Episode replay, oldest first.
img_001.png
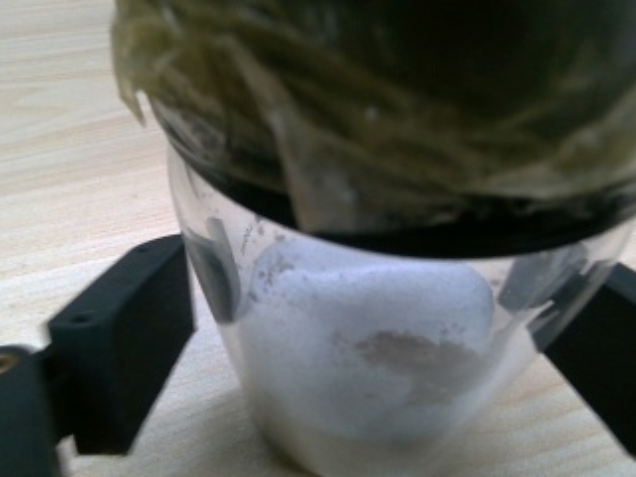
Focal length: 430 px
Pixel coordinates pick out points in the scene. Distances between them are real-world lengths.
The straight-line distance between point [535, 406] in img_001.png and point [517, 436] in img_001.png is 0.5 inches.
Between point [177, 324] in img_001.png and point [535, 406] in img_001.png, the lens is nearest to point [177, 324] in img_001.png.
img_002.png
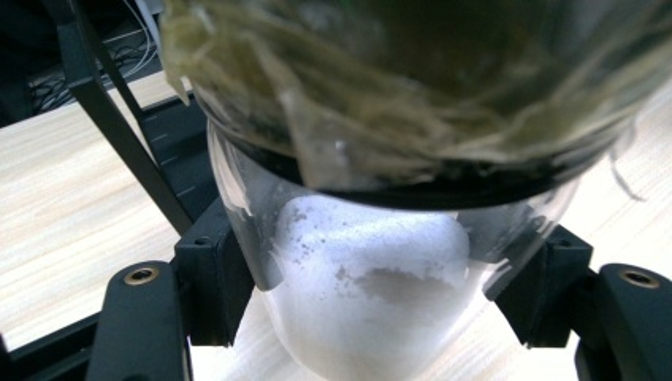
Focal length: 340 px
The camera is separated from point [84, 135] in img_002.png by 14.1 inches.
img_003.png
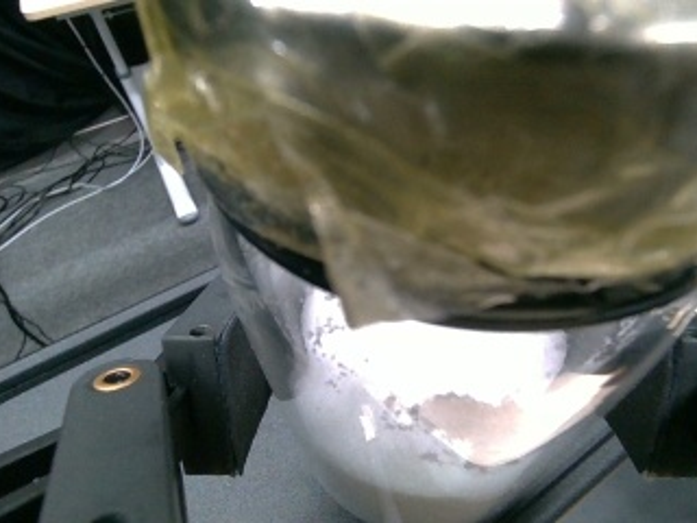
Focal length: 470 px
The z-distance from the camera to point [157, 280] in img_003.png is 57.9 inches.
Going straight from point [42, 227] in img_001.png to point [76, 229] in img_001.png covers 0.5 inches.
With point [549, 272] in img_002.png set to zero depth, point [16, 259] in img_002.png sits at 7.3 inches.
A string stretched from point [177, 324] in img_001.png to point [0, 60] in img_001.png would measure 9.4 inches.
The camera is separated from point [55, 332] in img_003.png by 54.0 inches.
